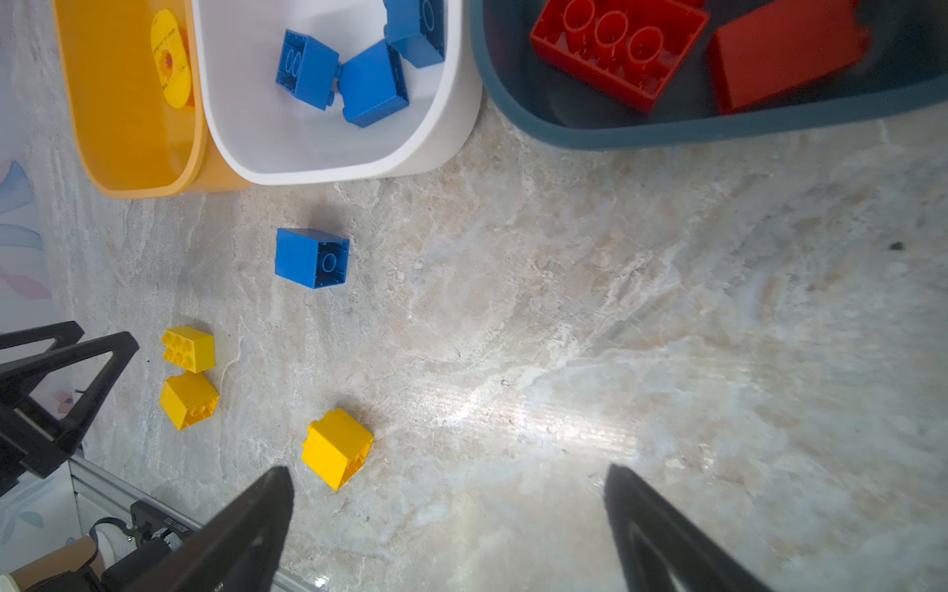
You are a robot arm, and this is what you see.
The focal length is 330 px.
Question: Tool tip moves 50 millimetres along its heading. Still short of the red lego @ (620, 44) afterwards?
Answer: Yep.

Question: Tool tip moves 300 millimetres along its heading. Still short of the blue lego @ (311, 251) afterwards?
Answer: Nope.

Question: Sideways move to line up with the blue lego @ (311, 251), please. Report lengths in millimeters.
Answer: About 90 millimetres to the left.

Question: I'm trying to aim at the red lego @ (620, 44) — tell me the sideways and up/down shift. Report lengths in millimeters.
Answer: The move is 76 millimetres to the right and 114 millimetres up.

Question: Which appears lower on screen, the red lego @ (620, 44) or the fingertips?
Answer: In the picture, the fingertips appear lower than the red lego @ (620, 44).

